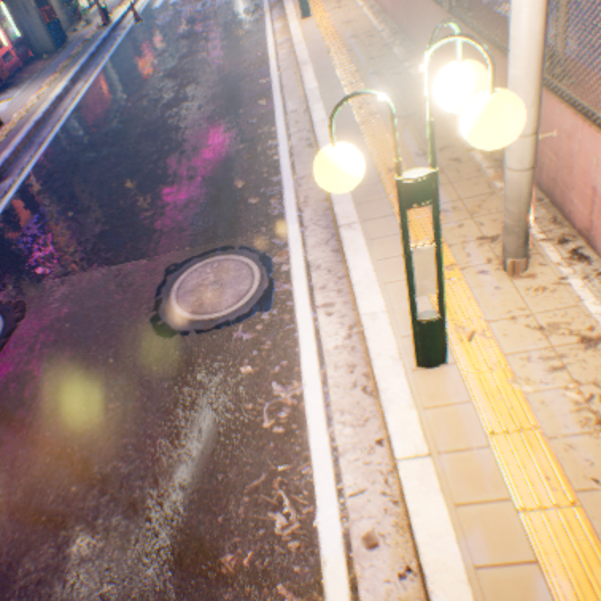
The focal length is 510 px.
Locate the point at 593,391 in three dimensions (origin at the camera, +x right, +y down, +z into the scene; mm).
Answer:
(1903, 584, 3678)

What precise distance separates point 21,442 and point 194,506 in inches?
76.6

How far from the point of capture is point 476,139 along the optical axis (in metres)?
2.48

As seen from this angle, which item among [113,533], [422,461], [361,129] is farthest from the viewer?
[361,129]

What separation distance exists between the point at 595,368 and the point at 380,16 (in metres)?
9.31

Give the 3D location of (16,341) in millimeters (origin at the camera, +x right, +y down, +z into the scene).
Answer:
(-3325, 472, 5628)

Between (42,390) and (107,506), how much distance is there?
168 cm

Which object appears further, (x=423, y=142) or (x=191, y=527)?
(x=423, y=142)

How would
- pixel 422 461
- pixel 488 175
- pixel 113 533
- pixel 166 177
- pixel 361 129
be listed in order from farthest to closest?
pixel 166 177 → pixel 361 129 → pixel 488 175 → pixel 113 533 → pixel 422 461

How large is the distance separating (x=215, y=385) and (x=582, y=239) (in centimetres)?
342

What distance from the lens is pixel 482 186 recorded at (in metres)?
5.56

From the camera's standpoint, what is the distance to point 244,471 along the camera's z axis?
3941 millimetres

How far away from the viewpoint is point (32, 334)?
565 centimetres

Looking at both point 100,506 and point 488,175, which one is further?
point 488,175

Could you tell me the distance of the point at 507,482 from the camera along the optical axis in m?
3.35

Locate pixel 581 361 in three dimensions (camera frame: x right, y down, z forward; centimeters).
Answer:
(192, 41, 386)

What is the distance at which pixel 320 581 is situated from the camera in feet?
10.9

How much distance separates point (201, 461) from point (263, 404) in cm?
68

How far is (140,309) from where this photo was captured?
559cm

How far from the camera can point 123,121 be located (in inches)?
404

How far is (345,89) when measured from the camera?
27.0 ft

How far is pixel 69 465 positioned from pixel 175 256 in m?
2.79

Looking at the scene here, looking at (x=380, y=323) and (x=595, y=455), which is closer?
(x=595, y=455)
